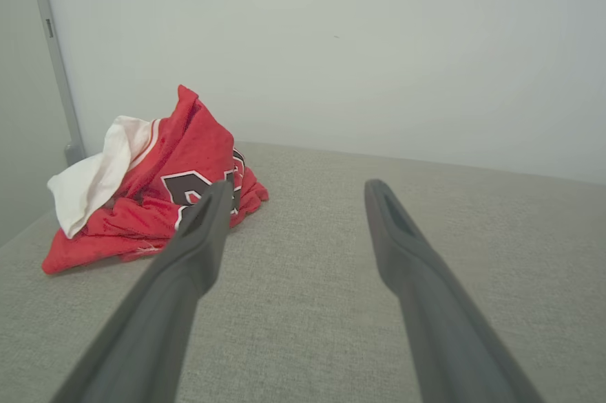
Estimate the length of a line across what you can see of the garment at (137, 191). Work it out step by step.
True span ≈ 18.0 cm
Edge pixels: (55, 234), (233, 142)
Span in pixels = √((233 - 55)² + (234 - 142)²) = 200 px
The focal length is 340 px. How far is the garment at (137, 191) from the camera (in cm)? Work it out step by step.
Distance from the camera = focal length · true span / span in pixels = 340 · 18.0 / 200 = 30.6 cm
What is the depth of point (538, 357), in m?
0.23
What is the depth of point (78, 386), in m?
0.05
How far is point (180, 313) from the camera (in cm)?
6.8
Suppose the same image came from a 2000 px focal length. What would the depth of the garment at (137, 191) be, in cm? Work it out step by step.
Distance from the camera = focal length · true span / span in pixels = 2000 · 18.0 / 200 = 180.0 cm
